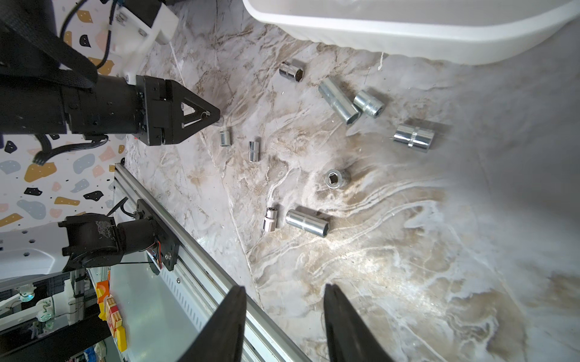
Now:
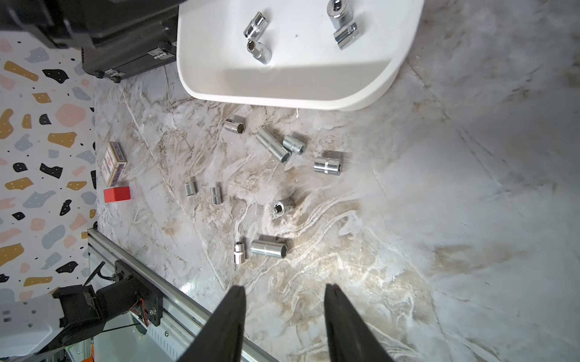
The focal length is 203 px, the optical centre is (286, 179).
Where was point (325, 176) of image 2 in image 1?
[402, 151]
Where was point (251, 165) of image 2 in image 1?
[302, 123]
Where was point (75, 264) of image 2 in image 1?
[101, 194]
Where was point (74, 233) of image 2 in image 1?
[102, 164]
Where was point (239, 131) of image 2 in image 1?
[297, 79]
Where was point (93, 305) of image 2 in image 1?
[113, 235]
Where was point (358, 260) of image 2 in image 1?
[424, 262]
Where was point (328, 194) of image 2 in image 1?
[401, 174]
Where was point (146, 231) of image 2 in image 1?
[171, 176]
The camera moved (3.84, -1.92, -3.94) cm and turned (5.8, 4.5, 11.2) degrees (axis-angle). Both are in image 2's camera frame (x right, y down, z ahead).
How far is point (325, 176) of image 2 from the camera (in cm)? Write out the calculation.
Same point in image 1: (402, 151)
Lens distortion: small
Corrected for the turn = (402, 151) rotated by (-5.8, -4.5, -11.2) degrees = (375, 153)
Disparity in x = 375 - 325 = 50 px
Pixels from centre = 375 - 286 = 89 px
Depth = (focal length * move right - pixels from centre * move ahead) / disparity = (203 * 3.84 - 89 * (-3.94)) / 50 = (779.52 - (-350.66)) / 50 = 1130.18 / 50 = 22.6 cm
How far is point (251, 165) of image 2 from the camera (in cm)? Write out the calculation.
Same point in image 1: (302, 123)
Lens distortion: small
Corrected for the turn = (302, 123) rotated by (-5.8, -4.5, -11.2) degrees = (277, 144)
Disparity in x = 277 - 251 = 26 px
Pixels from centre = 277 - 286 = -9 px
Depth = (focal length * move right - pixels from centre * move ahead) / disparity = (203 * 3.84 - (-9) * (-3.94)) / 26 = (779.52 - 35.46) / 26 = 744.06 / 26 = 28.6 cm
